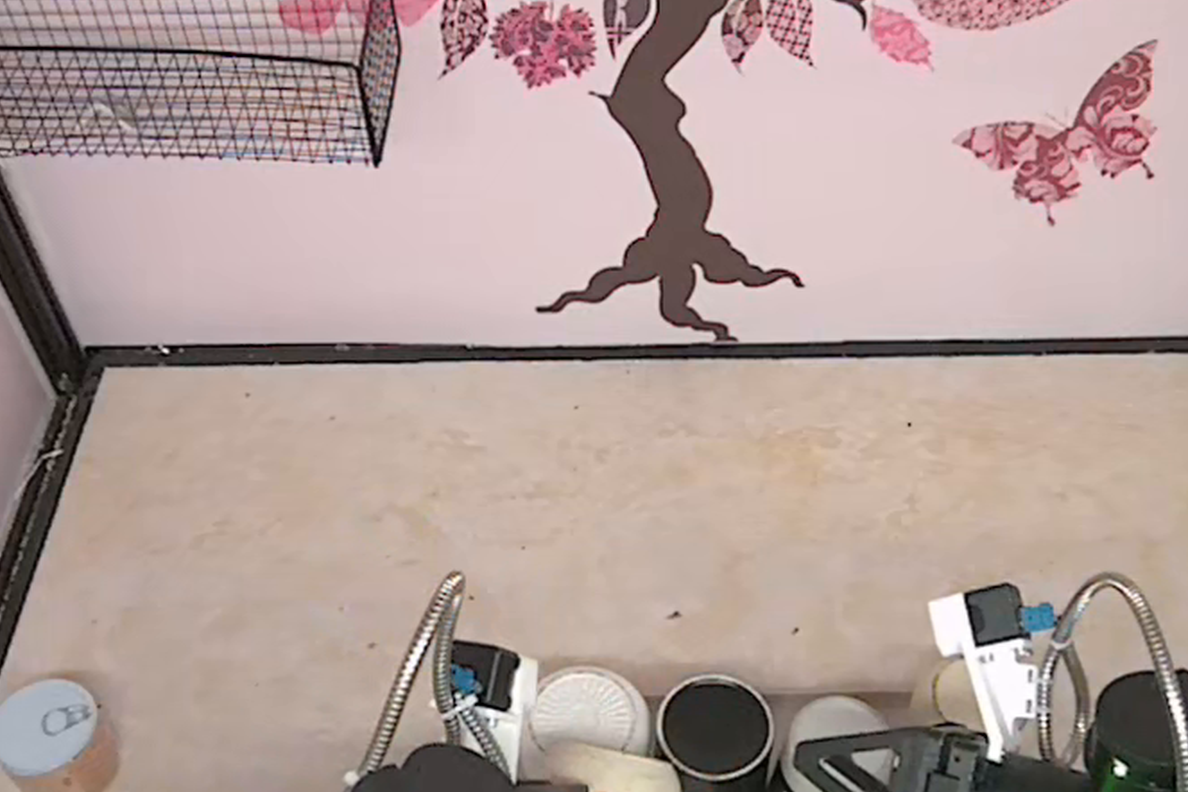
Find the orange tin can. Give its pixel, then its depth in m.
(49, 737), 0.919 m
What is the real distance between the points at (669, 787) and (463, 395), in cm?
52.9
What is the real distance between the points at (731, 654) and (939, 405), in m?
0.341
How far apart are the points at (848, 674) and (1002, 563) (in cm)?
17.7
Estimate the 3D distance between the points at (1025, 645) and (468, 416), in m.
0.631
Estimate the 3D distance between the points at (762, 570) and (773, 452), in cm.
12.8
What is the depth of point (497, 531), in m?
1.107
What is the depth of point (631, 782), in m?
0.765
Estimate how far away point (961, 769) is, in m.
0.650
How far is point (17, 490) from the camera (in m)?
1.189
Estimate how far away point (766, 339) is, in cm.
125.1
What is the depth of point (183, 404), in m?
1.213
